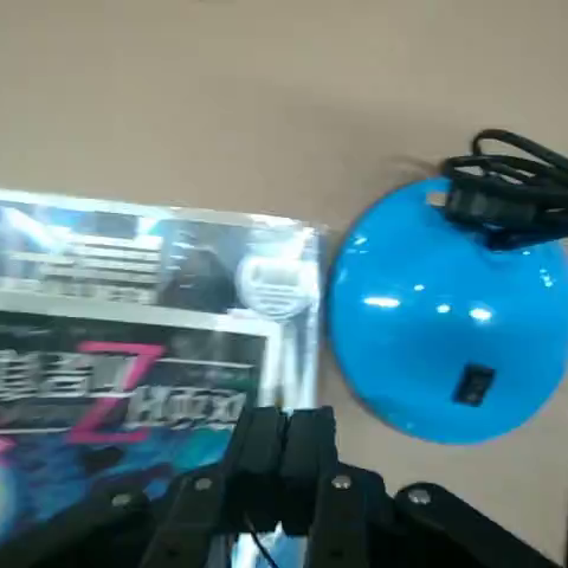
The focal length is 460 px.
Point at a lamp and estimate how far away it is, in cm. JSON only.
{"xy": [443, 321], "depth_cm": 23.5}
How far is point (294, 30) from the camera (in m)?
0.234
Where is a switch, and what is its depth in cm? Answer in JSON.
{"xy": [475, 383], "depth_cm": 20.8}
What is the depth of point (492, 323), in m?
0.240
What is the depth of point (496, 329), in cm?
24.1
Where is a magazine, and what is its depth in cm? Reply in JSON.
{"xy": [89, 356], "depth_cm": 18.1}
